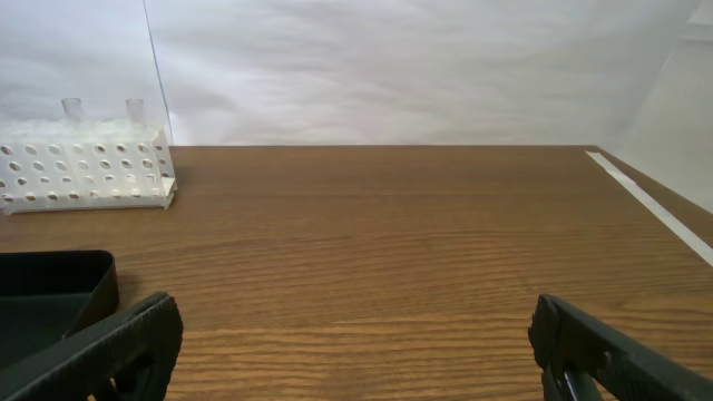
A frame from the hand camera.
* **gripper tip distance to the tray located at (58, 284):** 342 mm
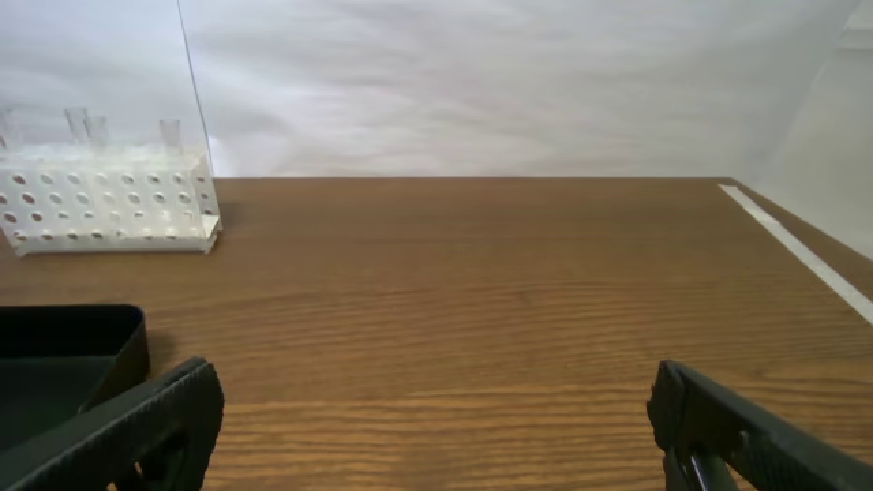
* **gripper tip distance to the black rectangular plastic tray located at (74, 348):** 342 mm
